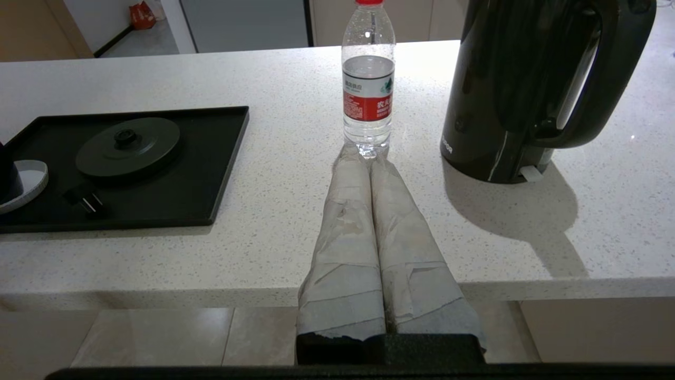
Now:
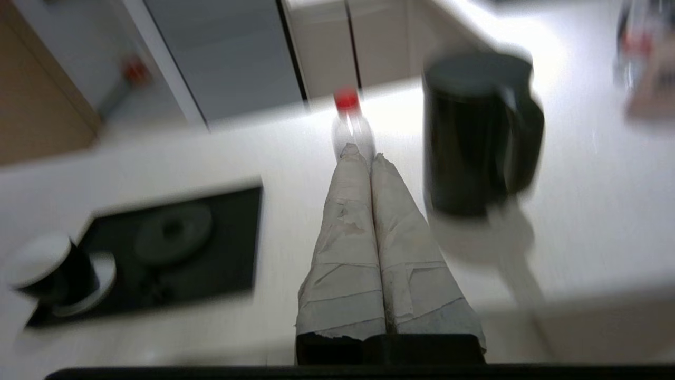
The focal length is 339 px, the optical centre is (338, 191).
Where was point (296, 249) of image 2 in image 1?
[276, 182]
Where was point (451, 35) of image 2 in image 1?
hidden
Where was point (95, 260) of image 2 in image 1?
[24, 163]
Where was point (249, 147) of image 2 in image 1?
[241, 71]
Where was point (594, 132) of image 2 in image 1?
[653, 105]
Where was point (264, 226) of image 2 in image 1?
[242, 153]
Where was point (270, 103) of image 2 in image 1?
hidden
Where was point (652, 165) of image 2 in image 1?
out of view
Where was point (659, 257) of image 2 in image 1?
out of view
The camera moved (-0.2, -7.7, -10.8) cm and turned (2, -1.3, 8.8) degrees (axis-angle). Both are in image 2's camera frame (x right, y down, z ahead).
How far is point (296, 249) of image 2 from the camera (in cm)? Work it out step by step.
Same point in image 1: (276, 182)
Lens distortion: small
Without the rotation = (276, 182) rotated by (-2, 1.3, -8.8) degrees = (284, 203)
Parallax in y = 203 − 249 = -46 px
Pixels from centre = 203 − 191 = 12 px
Depth = (focal length × move down − pixels from centre × move ahead) ÷ parallax = (339 × (-7.7) − 12 × (-10.8)) ÷ (-46) = (-2610.3 − (-129.6)) ÷ (-46) = -2480.7 ÷ (-46) = 53.9 cm
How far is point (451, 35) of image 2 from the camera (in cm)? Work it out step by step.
Same point in image 1: hidden, so can't triangulate
Depth by eye ≈ 141.6 cm
